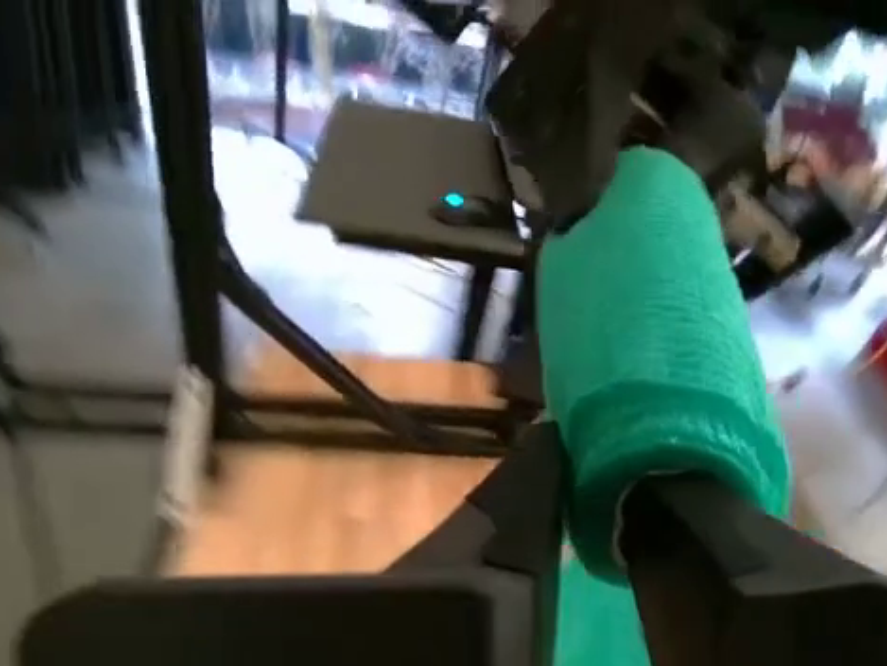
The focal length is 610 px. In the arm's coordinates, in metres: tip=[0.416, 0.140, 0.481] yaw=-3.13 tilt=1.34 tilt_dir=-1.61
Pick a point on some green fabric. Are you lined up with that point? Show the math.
Green fabric: pixel (657, 390)
Going straight down, the gripper lands at: (593, 445)
Error right in the picture ≈ 0.004 m
Error up in the picture ≈ -0.009 m (as if seen from straight overhead; perspective puts the point's pixel above the landing spot)
Picture right, in the arm's axes = (cos(yaw), sin(yaw)) = (cos(-3.13), sin(-3.13)) = (-1.000, -0.012)
Picture up, in the arm's axes = (-sin(yaw), cos(yaw)) = (0.012, -1.000)
Move = error right * picture right + error up * picture up = 0.004 * (-1.000, -0.012) + (-0.009) * (0.012, -1.000) = (-0.004, 0.009) m
Target = tip + move = (0.416, 0.140) + (-0.004, 0.009) = (0.412, 0.149) m
Length of the move = sqrt((-0.004)^2 + 0.009^2) = 0.010 m
Lined up (within 0.02 m)? 0.010 < 0.02, so yes
